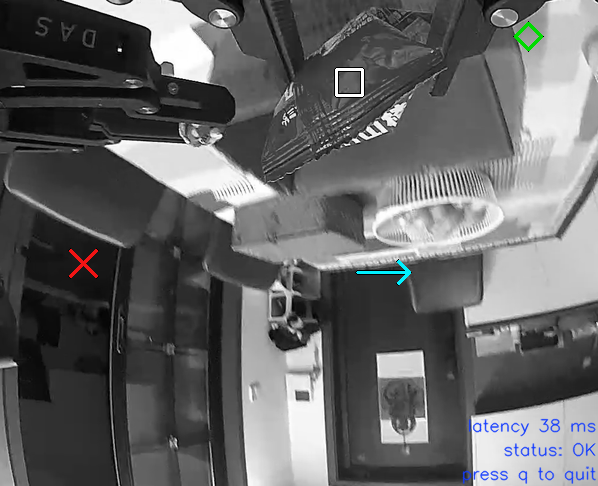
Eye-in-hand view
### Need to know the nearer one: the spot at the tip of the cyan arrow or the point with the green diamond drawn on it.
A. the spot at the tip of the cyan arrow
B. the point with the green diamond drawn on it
B

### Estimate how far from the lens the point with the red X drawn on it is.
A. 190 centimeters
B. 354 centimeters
A

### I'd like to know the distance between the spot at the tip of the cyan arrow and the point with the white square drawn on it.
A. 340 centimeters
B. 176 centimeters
B

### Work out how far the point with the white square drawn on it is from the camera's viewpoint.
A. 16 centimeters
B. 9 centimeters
B

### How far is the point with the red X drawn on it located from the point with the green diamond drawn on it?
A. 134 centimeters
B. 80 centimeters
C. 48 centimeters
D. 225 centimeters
D

